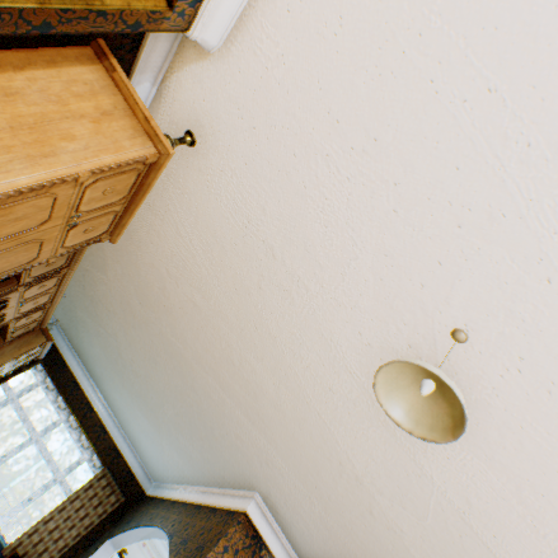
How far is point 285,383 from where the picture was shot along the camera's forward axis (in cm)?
408

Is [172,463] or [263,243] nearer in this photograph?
[263,243]

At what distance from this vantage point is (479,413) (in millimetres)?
2759

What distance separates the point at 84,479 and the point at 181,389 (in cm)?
7681

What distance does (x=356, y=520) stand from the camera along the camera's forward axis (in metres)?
4.31

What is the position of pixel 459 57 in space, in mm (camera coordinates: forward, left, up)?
(1897, -876, 1078)

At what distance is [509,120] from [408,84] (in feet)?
1.75

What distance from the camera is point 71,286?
23.3 feet

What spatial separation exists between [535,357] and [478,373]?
1.22ft

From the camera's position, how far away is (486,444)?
2837 mm

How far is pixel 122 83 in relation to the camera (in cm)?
259

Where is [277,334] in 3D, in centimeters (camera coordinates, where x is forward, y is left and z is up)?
(382, 1, -50)

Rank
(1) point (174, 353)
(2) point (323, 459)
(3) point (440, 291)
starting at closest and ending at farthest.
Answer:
1. (3) point (440, 291)
2. (2) point (323, 459)
3. (1) point (174, 353)

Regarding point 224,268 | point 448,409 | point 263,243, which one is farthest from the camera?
point 224,268

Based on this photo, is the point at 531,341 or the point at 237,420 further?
the point at 237,420

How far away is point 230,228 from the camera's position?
359 cm

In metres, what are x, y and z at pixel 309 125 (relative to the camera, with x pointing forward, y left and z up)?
(2.60, -0.20, 1.02)

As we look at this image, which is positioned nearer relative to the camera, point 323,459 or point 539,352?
point 539,352

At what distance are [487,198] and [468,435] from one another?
1.69 meters

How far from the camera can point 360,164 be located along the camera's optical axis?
98.2 inches

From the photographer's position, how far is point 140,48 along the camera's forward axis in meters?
3.01

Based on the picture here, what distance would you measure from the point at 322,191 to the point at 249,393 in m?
2.70

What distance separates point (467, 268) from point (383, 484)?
2343 millimetres
